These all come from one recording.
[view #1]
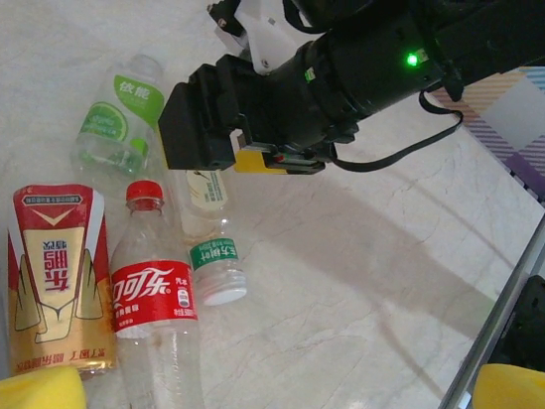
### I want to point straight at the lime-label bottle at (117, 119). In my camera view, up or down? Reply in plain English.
Shift up, then it points at the lime-label bottle at (117, 119).

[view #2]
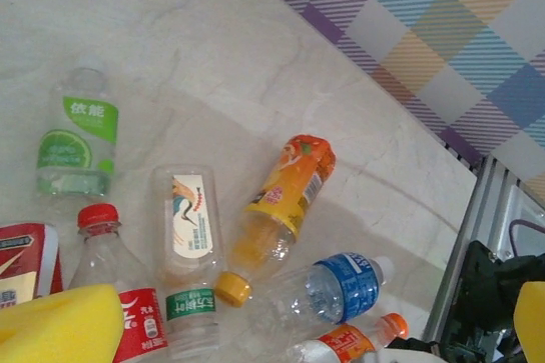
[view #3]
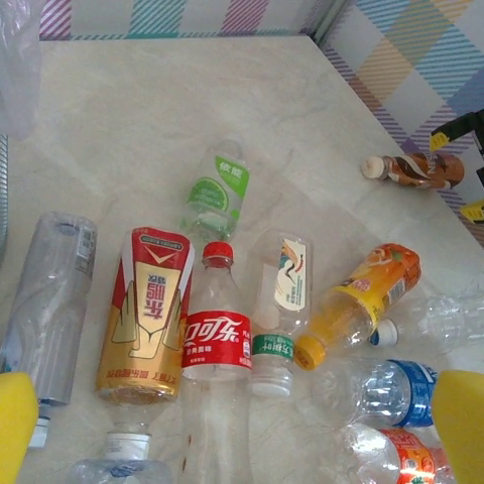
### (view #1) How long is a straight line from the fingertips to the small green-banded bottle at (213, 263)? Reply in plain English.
About 0.234 metres.

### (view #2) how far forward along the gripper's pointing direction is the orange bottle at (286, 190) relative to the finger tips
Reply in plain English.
Approx. 0.276 metres.

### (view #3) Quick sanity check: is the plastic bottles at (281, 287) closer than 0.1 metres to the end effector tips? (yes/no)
no

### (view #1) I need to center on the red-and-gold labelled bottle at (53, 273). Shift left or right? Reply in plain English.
Left for the red-and-gold labelled bottle at (53, 273).

